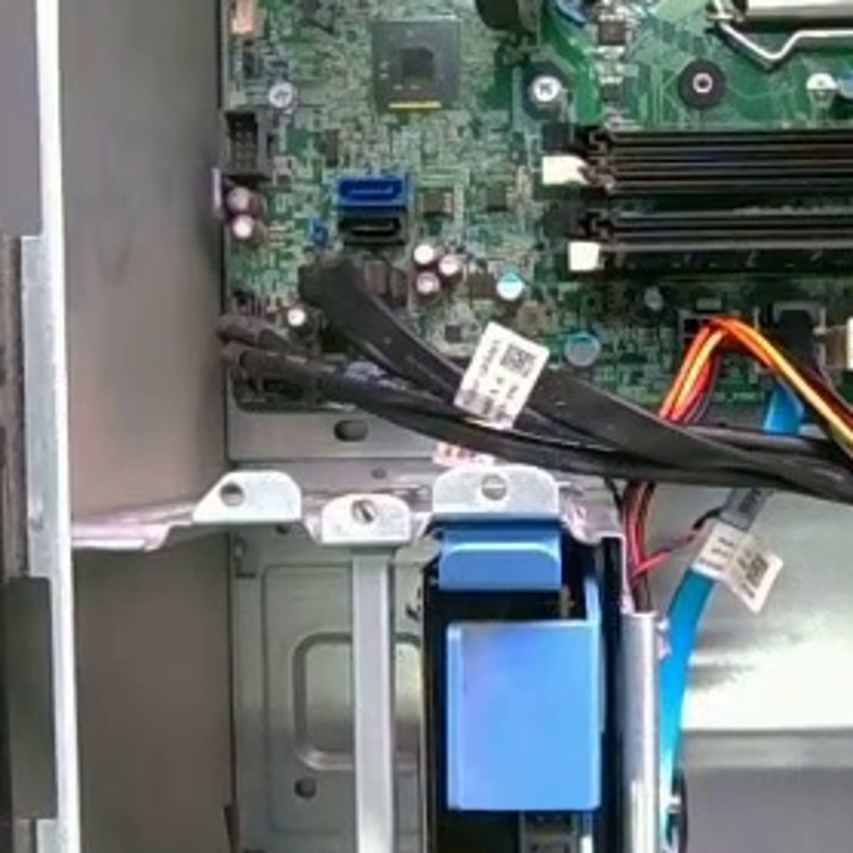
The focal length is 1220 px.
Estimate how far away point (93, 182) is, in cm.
22.3
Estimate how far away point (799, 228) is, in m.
0.289
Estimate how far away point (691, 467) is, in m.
0.248
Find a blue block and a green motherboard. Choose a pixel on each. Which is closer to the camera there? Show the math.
Blue block: at (526, 679), depth ≈ 16.7 cm
Green motherboard: at (363, 65), depth ≈ 30.4 cm
Comparison: 16.7 < 30.4
Answer: blue block
